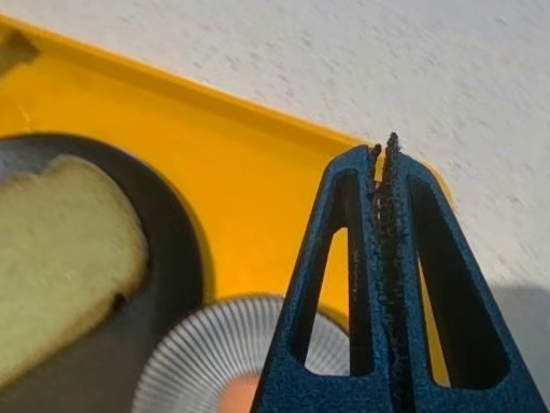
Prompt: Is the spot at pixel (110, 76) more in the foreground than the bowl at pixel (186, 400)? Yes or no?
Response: no

